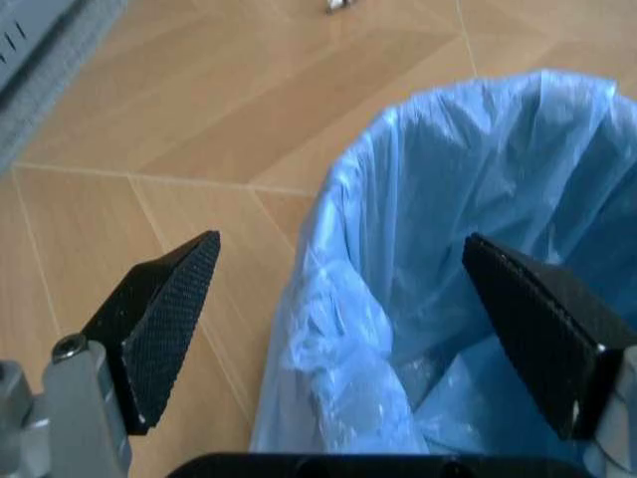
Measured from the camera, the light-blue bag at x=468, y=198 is 214 mm away.
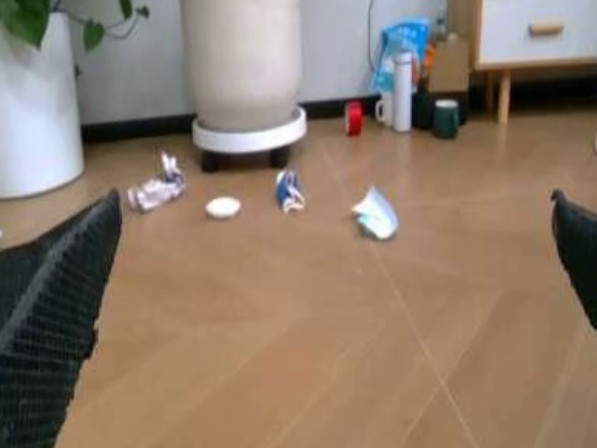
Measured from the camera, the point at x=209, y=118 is 1604 mm away.
